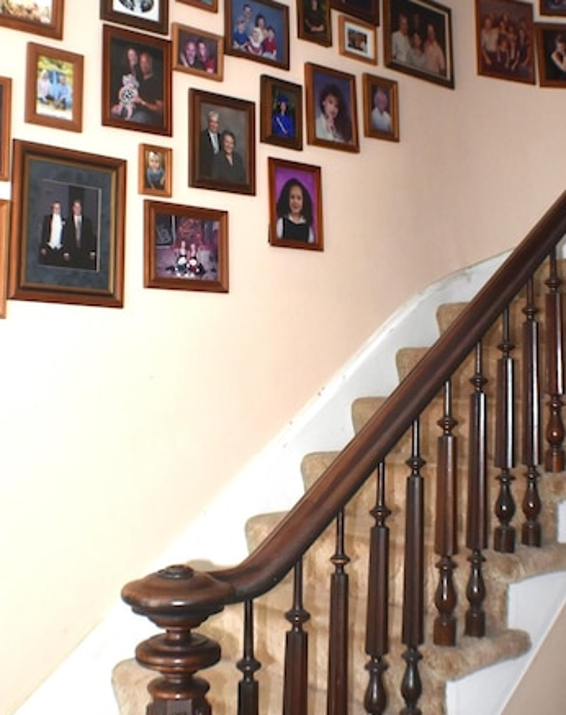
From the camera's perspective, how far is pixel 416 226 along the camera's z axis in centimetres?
332

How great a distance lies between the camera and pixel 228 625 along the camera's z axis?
2452mm

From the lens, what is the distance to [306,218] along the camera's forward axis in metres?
2.95

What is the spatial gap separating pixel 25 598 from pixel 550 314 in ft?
5.25

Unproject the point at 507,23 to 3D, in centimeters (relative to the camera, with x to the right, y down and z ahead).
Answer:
(96, -142, 365)

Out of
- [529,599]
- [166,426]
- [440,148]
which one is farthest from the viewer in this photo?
[440,148]

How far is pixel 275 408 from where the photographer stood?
2.87 metres

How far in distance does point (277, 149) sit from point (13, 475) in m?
1.35

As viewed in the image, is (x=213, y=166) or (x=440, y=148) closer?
(x=213, y=166)

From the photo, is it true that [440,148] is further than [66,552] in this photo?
Yes

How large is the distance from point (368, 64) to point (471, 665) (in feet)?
7.03

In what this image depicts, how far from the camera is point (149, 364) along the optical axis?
8.44ft

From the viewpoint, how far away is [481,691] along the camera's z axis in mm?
2055

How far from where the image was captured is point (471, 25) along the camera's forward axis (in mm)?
3563

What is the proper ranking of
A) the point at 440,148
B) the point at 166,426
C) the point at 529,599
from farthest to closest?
the point at 440,148, the point at 166,426, the point at 529,599

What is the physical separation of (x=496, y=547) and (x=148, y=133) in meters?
1.55

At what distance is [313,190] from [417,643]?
1615 mm

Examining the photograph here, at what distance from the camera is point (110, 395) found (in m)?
2.49

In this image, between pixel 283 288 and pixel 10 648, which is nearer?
pixel 10 648

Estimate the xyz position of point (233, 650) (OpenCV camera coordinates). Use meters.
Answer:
(-0.14, 0.81, 2.40)

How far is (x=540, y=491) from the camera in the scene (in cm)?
232

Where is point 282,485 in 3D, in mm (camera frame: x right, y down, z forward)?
(-2, 418, 2843)

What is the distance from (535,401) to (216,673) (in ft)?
3.61
